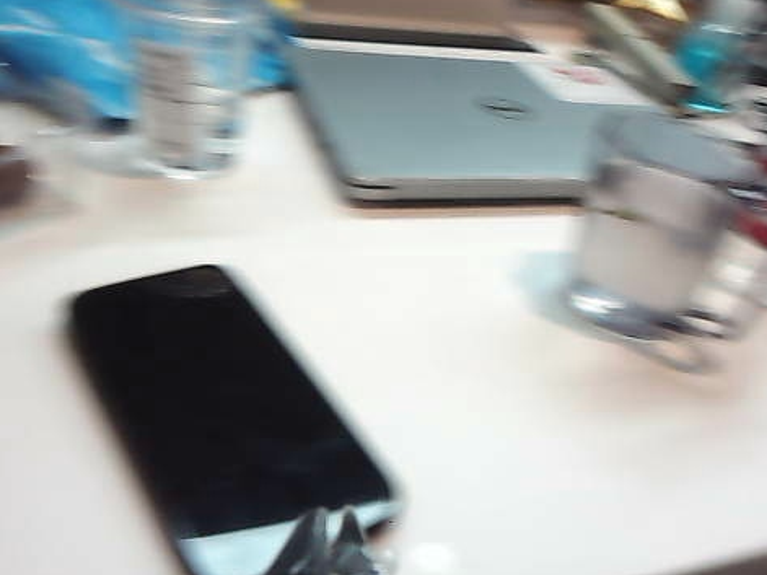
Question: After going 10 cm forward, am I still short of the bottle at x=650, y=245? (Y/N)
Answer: Y.

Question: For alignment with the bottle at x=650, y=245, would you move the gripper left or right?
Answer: right

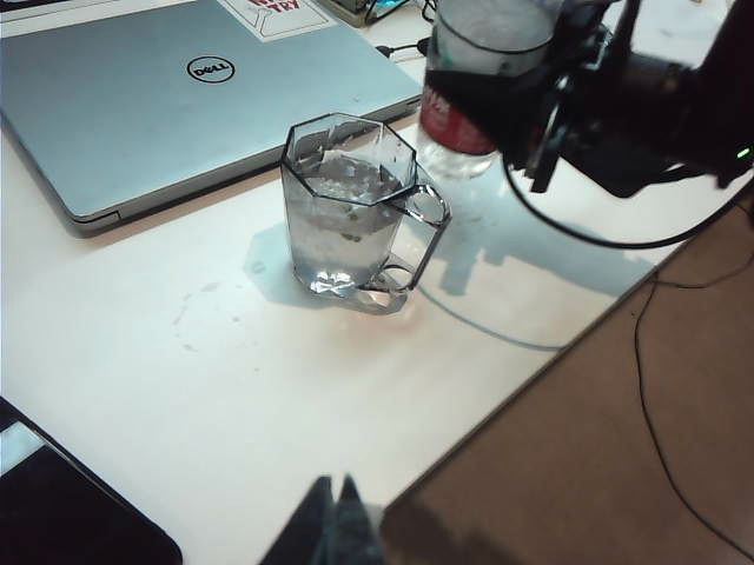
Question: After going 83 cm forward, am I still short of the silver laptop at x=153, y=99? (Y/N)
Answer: N.

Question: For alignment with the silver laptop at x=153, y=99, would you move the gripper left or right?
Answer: left

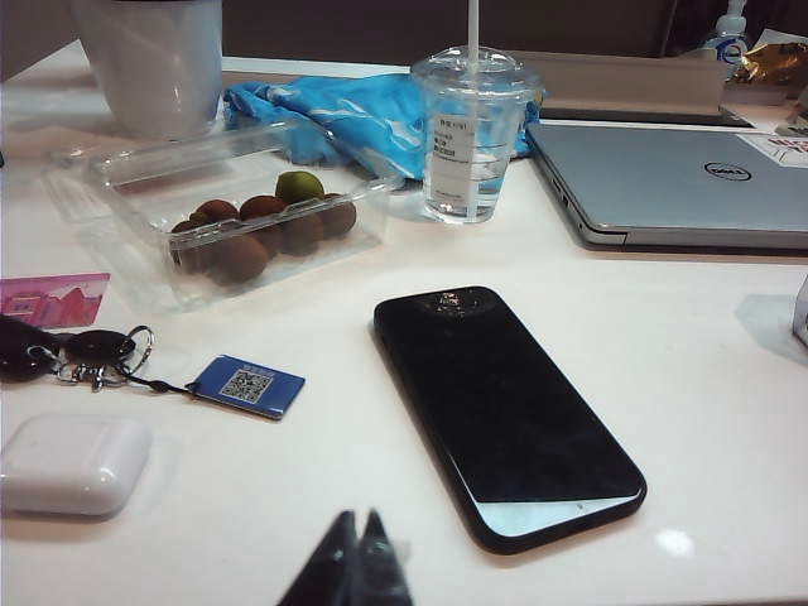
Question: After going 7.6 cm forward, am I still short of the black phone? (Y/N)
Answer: Y.

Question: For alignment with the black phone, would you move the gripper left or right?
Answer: right

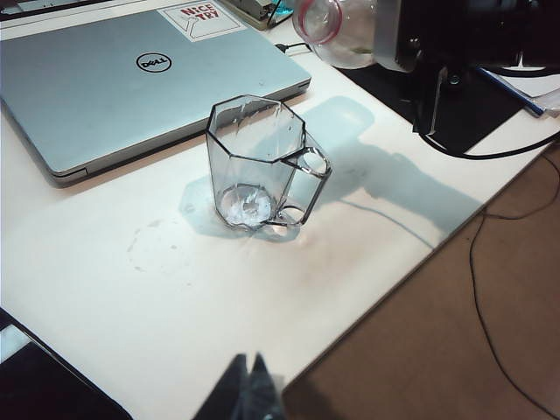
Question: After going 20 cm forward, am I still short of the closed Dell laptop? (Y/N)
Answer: Y.

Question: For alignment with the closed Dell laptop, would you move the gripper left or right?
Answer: left

